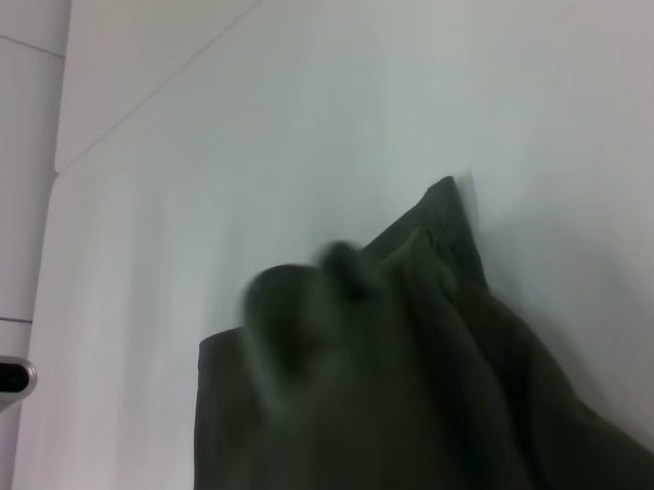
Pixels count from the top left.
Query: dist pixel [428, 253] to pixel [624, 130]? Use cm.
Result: 9.6
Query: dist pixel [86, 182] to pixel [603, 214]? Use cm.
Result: 68.2
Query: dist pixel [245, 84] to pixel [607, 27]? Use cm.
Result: 30.5
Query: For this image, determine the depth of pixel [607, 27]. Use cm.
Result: 27.3
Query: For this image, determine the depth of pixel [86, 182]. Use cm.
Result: 80.6
